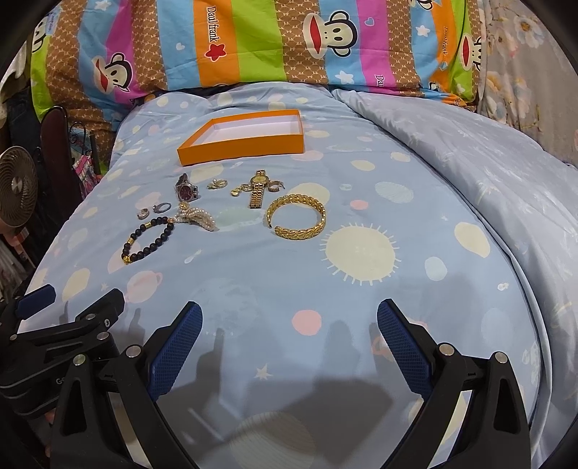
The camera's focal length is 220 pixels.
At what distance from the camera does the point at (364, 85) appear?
24.4 inches
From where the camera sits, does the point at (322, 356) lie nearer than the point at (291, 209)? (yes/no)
yes
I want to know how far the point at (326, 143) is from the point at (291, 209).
7.9 inches
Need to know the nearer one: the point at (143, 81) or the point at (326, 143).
the point at (326, 143)
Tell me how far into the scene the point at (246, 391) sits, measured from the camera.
4.4 inches
